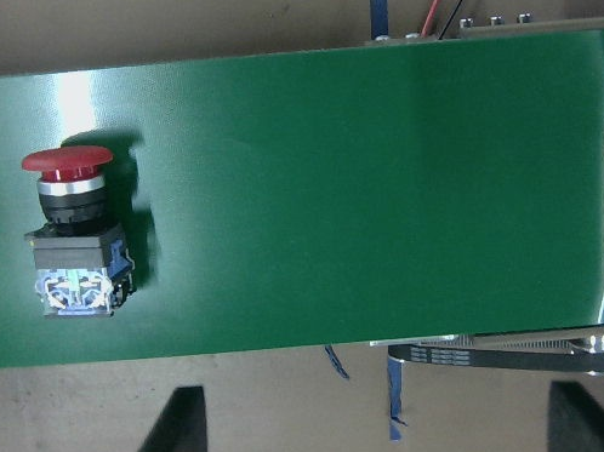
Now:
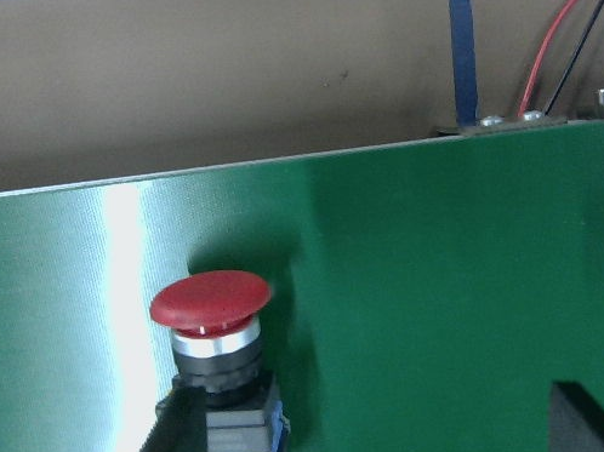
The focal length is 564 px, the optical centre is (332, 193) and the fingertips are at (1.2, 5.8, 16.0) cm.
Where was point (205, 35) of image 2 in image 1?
out of view
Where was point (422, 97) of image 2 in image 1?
[346, 28]
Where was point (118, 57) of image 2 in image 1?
out of view
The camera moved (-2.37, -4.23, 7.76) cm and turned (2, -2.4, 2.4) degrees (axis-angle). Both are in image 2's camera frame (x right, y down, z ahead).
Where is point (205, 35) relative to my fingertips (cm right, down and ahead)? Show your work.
Match in image 1: out of view, so can't triangulate
Depth ≈ 26.1 cm
Right of the camera = (x - centre x) × depth / focal length = (205 - 332) × 26.1 / 564 = -5.9 cm
Down from the camera = (y - centre y) × depth / focal length = (35 - 193) × 26.1 / 564 = -7.3 cm
Offset = (right, down, depth) - fingertips = (-5.9, -7.3, 26.1) - (1.2, 5.8, 16.0) = (-7.1, -13.1, 10.1) cm
Between the fingers? no
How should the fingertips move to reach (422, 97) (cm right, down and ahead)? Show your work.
Match in image 1: (346, 28)
Lens distortion: small
Without the rotation = (346, 28) rotated by (-2, 2.4, -2.4) degrees = (363, 48)
Parallax in x = 363 - 422 = -59 px
Pixels from centre = 363 - 332 = 31 px
Depth = (focal length × move right - pixels from centre × move ahead) / parallax = (564 × (-2.37) - 31 × 7.76) / (-59) = (-1336.68 - 240.56) / (-59) = -1577.24 / (-59) = 26.7 cm
Right of the camera = (x - centre x) × depth / focal length = (422 - 332) × 26.7 / 564 = 4.3 cm
Down from the camera = (y - centre y) × depth / focal length = (97 - 193) × 26.7 / 564 = -4.5 cm
Offset = (right, down, depth) - fingertips = (4.3, -4.5, 26.7) - (1.2, 5.8, 16.0) = (3.1, -10.3, 10.7) cm
Between the fingers? no
